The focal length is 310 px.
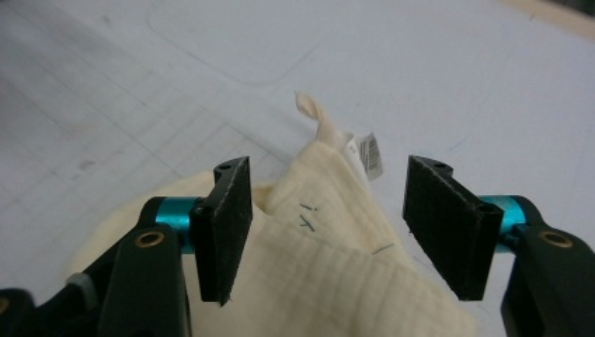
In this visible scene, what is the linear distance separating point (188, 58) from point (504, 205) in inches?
10.13

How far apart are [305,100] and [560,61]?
9.44 inches

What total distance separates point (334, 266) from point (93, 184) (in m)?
0.163

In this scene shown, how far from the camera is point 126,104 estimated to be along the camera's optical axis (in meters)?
0.233

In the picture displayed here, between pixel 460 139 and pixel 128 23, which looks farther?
pixel 128 23

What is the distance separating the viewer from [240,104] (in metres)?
0.237

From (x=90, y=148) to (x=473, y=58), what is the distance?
1.054 ft

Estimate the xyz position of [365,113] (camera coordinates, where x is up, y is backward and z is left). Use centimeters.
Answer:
(4.3, -23.7, -5.3)

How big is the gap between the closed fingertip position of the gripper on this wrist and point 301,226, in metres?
0.069

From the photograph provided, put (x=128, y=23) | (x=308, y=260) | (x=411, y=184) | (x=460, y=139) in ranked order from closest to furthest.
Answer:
(x=411, y=184)
(x=308, y=260)
(x=460, y=139)
(x=128, y=23)

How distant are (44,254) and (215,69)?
0.173 metres

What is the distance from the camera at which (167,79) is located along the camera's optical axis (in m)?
0.248

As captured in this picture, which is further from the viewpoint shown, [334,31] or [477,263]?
[334,31]

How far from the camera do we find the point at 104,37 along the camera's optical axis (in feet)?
0.888

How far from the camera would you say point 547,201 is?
20.4cm

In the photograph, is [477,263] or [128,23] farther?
[128,23]

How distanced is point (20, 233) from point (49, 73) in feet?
0.455

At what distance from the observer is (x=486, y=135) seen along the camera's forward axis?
23.0cm

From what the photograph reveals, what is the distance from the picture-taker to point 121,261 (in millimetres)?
57

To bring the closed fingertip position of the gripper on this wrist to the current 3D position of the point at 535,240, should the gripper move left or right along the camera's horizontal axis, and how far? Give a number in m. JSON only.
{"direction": "right", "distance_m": 0.040}

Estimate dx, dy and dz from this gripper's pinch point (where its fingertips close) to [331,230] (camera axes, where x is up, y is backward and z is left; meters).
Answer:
(-0.029, -0.061, -0.011)

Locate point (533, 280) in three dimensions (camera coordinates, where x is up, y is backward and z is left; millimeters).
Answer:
(-21, -57, -45)

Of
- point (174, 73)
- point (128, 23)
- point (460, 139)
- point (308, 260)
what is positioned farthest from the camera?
point (128, 23)

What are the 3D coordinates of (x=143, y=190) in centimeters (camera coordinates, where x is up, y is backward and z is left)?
(-1.5, -19.8, 10.0)

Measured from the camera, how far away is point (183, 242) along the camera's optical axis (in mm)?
73

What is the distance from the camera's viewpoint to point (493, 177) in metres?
0.212

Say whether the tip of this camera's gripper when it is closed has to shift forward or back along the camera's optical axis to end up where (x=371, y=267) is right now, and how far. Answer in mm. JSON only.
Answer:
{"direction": "forward", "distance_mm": 53}
